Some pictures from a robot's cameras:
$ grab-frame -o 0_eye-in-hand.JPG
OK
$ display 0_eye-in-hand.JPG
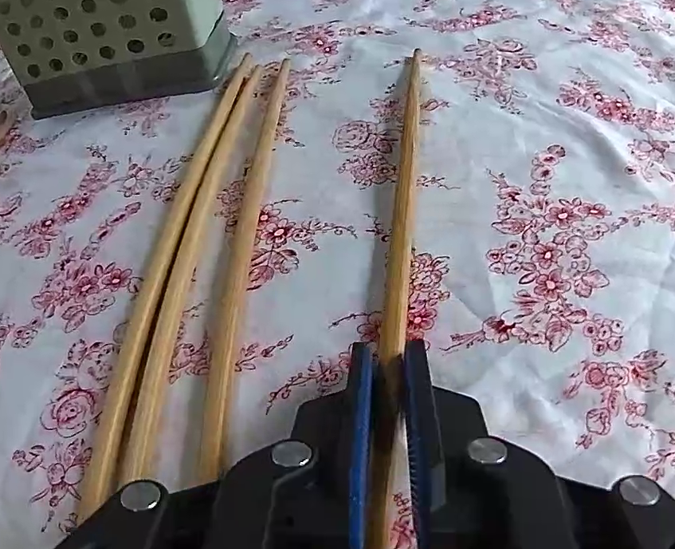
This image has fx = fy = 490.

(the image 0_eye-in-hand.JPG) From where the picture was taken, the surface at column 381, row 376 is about 12.5 cm away.
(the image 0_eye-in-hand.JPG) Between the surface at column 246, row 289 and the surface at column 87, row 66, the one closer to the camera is the surface at column 246, row 289.
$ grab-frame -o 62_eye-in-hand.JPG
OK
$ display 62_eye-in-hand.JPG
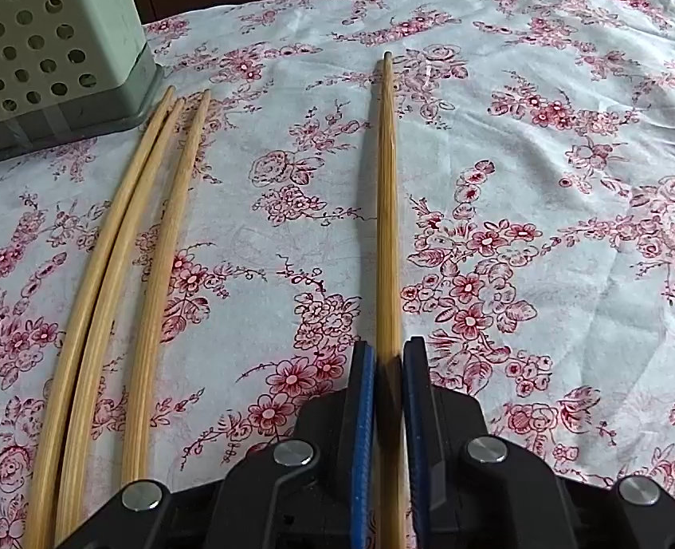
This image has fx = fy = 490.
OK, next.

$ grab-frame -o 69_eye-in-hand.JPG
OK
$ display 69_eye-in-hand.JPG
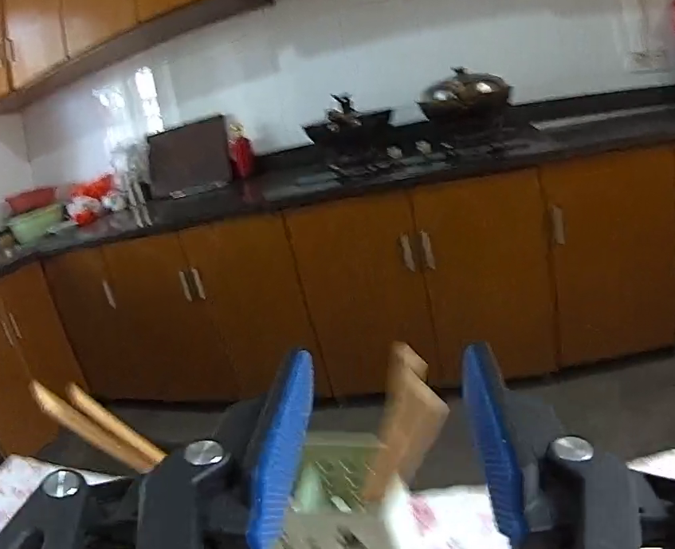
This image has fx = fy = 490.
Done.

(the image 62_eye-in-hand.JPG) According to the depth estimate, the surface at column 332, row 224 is 16.6 cm from the camera.
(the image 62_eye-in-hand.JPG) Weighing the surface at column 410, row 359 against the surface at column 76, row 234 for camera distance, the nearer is the surface at column 410, row 359.
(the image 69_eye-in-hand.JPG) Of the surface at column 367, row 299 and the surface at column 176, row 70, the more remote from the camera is the surface at column 176, row 70.
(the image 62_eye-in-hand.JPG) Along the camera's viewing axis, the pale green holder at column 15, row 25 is 16.9 cm out.
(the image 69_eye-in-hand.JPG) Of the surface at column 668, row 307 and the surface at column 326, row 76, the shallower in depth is the surface at column 668, row 307.
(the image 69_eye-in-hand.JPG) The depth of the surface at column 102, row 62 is 189.9 cm.
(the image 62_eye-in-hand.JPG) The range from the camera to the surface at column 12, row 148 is 22.6 cm.
